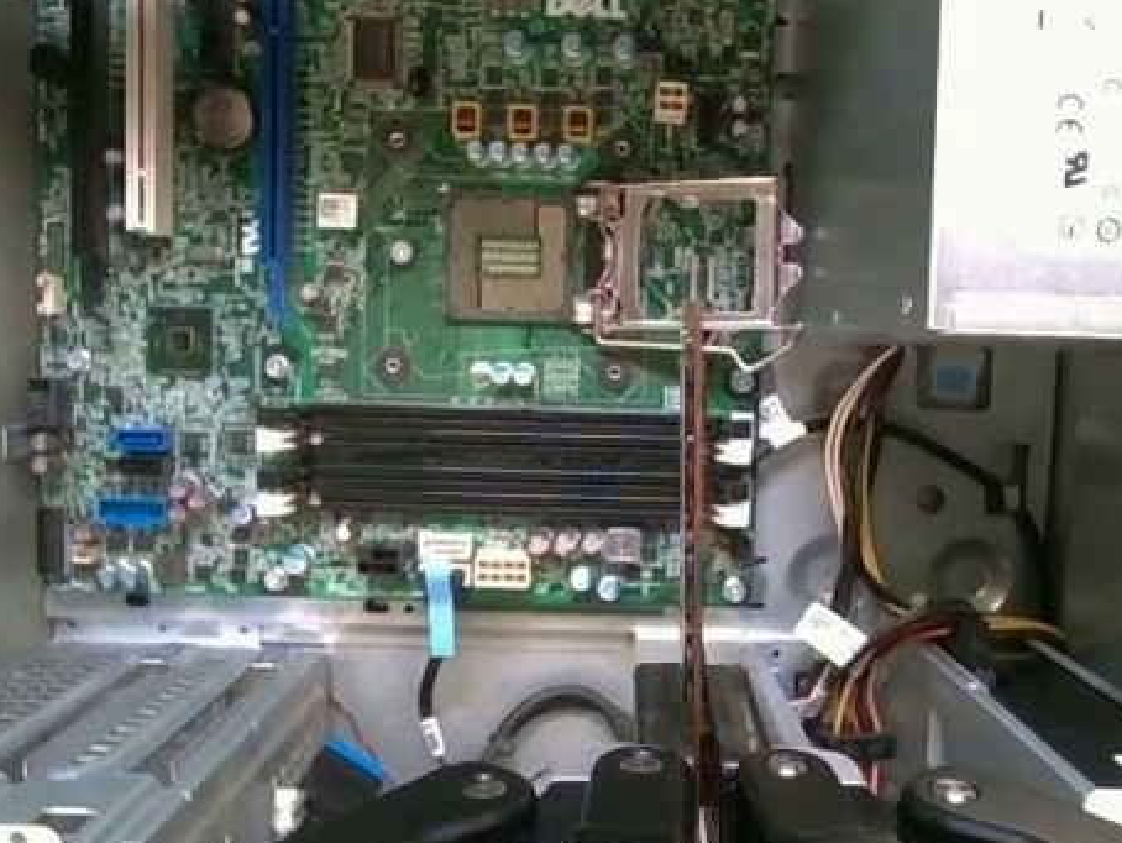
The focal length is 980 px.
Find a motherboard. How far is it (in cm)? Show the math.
Location: (399, 171)
Opposite edges: (41, 225), (791, 262)
Size in pixels = √((791 - 41)² + (262 - 225)²) = 751 px
Physical size ≈ 24.8 cm
Distance = focal length · physical size / size in pixels = 980 · 24.8 / 751 = 32.4 cm
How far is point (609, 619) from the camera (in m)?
0.348
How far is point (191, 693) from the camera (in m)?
0.291
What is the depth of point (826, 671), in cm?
33.1
